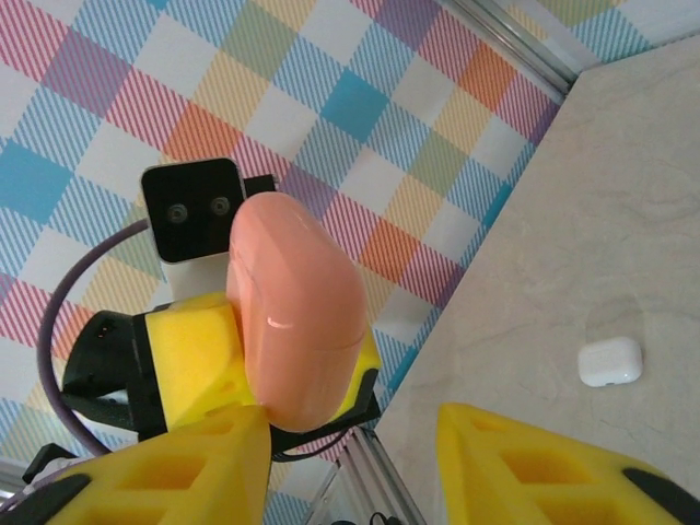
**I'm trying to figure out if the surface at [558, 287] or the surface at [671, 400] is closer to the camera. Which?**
The surface at [671, 400].

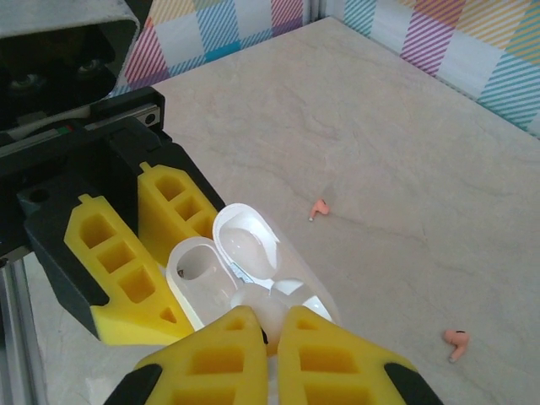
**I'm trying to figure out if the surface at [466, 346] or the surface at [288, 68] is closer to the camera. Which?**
The surface at [466, 346].

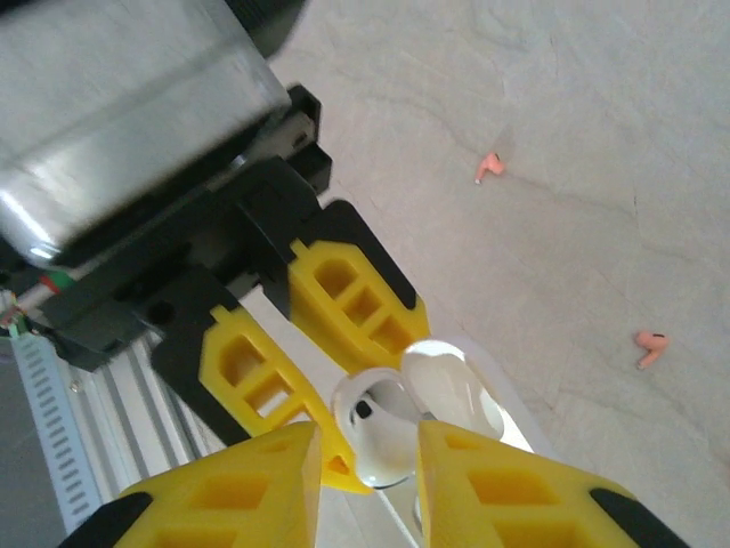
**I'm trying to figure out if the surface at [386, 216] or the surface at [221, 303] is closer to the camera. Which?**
The surface at [221, 303].

